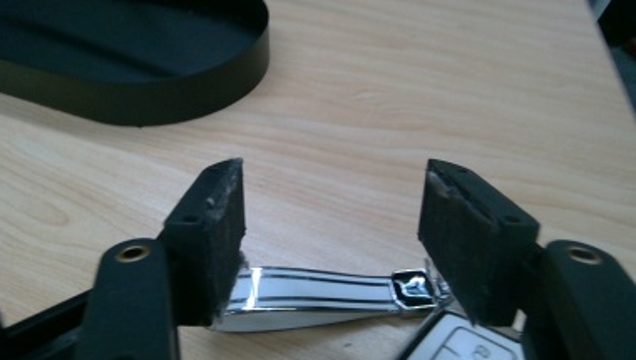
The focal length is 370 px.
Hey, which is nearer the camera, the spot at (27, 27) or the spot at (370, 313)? Weighing the spot at (27, 27) against the spot at (370, 313) for camera distance, the nearer is the spot at (370, 313).
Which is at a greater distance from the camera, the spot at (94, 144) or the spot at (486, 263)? Of the spot at (94, 144) and the spot at (486, 263), the one farther from the camera is the spot at (94, 144).
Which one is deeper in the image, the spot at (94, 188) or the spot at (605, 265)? Of the spot at (605, 265) and the spot at (94, 188), the more distant from the viewpoint is the spot at (94, 188).
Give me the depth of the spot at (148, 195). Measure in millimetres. Along the camera's viewing axis, the spot at (148, 195) is 175 mm out.
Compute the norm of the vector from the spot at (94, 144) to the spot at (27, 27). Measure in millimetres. The spot at (27, 27) lies at a distance from the spot at (94, 144) of about 154 mm.
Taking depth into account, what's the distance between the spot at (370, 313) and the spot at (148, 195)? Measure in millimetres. Measured point to point, the spot at (370, 313) and the spot at (148, 195) are 117 mm apart.
